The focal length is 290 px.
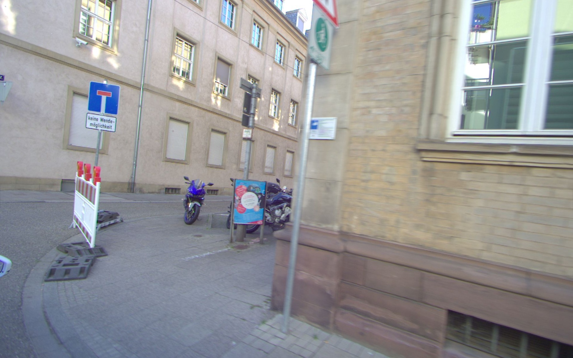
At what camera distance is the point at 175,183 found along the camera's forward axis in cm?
1577

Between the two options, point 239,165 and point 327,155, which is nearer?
point 327,155

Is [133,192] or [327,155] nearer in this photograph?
[327,155]

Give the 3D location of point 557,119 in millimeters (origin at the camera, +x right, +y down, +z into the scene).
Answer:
(2554, -614, 2788)

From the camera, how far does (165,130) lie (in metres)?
14.9

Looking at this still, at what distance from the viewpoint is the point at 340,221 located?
2.91 metres

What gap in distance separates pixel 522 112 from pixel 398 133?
954 millimetres

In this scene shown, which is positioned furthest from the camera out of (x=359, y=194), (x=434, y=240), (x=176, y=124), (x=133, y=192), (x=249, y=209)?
(x=176, y=124)

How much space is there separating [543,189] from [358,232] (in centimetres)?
141

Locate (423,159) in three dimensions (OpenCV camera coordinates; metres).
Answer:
(1.17, -0.23, 2.54)

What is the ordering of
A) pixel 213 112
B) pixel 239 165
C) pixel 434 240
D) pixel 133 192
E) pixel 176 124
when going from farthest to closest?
pixel 239 165
pixel 213 112
pixel 176 124
pixel 133 192
pixel 434 240

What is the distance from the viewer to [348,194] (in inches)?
114

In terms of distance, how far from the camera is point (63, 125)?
11.4 m

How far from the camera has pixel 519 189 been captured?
2.20 meters

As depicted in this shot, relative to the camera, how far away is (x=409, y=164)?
2.61 metres

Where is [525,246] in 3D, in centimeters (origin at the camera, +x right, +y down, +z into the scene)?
(174, 42, 215)

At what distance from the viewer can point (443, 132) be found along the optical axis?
8.28 ft

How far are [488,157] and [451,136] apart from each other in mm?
432

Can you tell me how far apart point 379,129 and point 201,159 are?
15536mm

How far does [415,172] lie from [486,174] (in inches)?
20.3

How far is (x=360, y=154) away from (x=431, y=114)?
0.69m

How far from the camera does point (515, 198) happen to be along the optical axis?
2.21 meters

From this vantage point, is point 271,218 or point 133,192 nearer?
point 271,218
